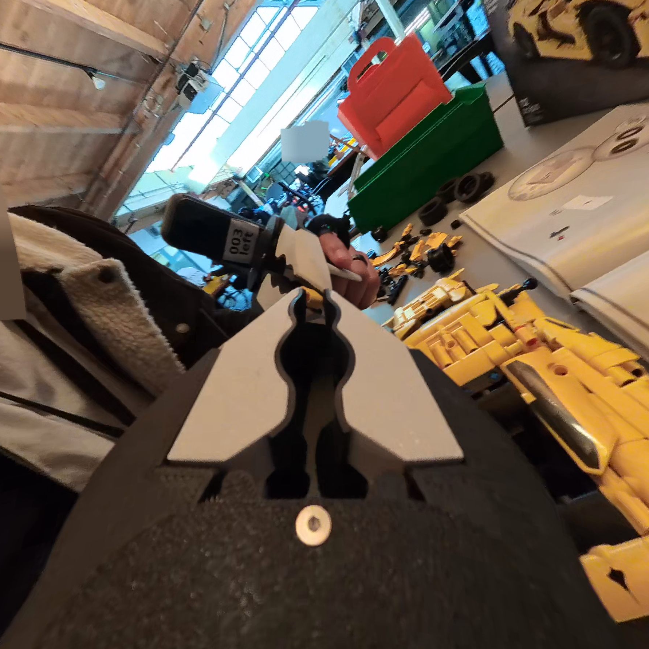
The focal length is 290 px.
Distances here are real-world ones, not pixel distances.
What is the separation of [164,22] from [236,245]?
552.6 centimetres

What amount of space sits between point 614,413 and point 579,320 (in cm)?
11.7

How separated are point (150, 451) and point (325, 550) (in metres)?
0.044

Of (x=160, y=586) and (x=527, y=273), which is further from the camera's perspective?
(x=527, y=273)

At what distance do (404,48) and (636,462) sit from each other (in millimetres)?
1175

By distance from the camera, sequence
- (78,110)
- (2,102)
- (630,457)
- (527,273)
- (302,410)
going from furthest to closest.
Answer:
(78,110)
(2,102)
(302,410)
(527,273)
(630,457)

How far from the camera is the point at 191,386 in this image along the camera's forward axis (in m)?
0.081

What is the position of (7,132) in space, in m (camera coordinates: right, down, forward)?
(-3.543, -2.138, 3.181)

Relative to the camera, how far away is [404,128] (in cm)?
97.6

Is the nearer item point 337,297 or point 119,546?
point 119,546

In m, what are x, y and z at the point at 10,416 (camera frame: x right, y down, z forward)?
(-0.242, 0.071, 0.220)

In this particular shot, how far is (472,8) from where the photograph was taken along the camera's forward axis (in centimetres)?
326.9

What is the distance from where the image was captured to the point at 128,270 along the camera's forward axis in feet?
1.165

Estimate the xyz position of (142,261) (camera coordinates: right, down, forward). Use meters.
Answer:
(-0.233, -0.079, 0.367)

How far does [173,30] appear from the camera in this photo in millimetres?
3939

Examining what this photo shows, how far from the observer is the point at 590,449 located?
0.109 meters

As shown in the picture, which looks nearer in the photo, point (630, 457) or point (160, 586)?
point (160, 586)

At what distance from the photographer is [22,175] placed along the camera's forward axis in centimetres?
381.3

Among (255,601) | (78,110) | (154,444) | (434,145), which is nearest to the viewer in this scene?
(255,601)

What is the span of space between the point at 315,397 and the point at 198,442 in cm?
30.8

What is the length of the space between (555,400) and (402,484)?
0.105 m

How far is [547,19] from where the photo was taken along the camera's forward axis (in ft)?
1.174

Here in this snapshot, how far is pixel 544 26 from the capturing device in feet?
1.203
